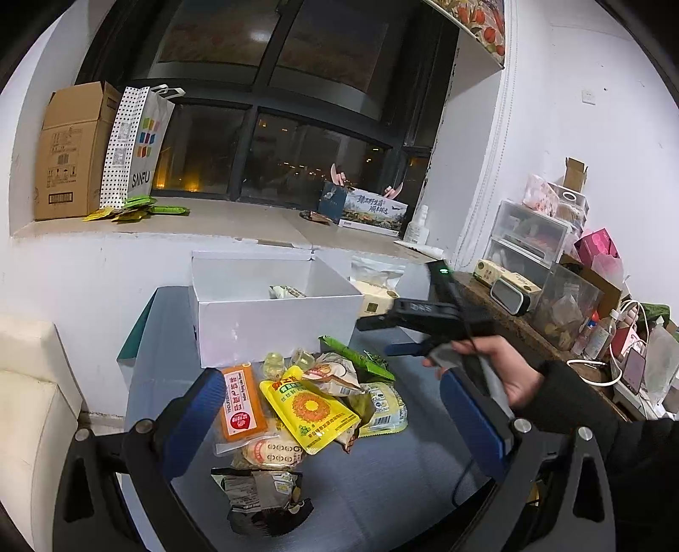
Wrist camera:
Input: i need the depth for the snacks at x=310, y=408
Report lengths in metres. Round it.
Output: About 0.30 metres
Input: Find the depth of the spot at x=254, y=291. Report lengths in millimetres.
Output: About 560 millimetres
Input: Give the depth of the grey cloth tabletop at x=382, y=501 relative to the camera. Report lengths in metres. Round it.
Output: About 0.23 metres
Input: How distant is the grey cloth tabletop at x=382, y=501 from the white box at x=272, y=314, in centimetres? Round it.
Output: About 30 centimetres
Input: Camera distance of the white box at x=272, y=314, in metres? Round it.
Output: About 0.37 metres
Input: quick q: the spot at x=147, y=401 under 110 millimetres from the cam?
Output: No
